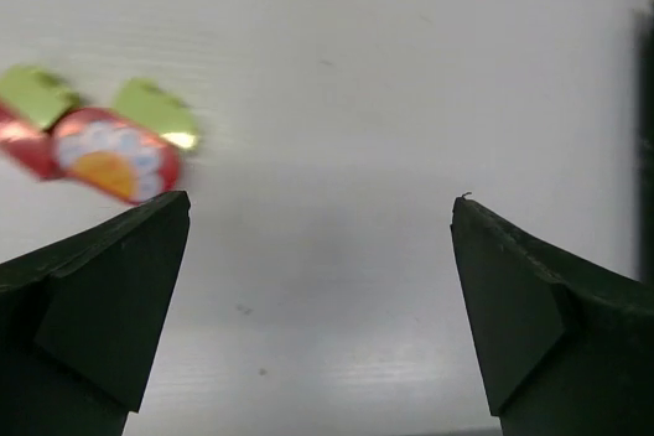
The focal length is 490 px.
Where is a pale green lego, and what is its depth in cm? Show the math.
Position in the image: (37, 97)
Edge pixels: (6, 71), (61, 115)
Size in the image = √((61 − 6)² + (115 − 71)²) = 70 px
Real size ≈ 3.2 cm
Depth = focal length × real size ÷ size in the image = 490 × 3.2 ÷ 70 = 22.4 cm
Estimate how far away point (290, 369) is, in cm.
29.9
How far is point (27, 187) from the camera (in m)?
0.262
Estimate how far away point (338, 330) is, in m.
0.308
